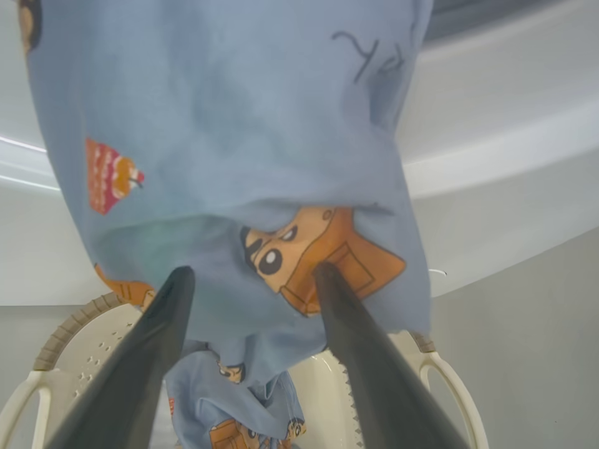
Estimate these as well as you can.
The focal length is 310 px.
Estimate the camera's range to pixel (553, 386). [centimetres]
around 42.6 cm
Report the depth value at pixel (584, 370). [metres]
around 0.452 m
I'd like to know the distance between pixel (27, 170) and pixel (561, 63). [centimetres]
around 23.4 cm
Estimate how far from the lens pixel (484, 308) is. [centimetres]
around 45.3 cm
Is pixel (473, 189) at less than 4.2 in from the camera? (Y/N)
N
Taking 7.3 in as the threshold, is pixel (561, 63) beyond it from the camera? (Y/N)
N
